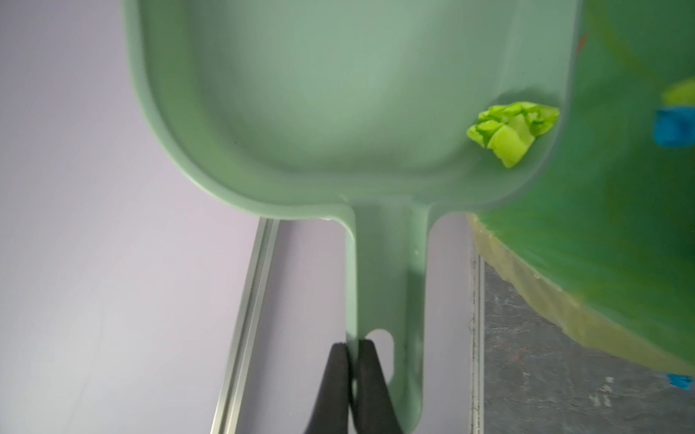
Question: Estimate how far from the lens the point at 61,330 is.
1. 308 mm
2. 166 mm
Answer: 1. 308 mm

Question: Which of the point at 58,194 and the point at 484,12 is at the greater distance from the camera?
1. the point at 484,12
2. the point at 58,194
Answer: 2. the point at 58,194

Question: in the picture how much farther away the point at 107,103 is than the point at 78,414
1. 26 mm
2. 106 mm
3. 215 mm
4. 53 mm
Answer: 4. 53 mm

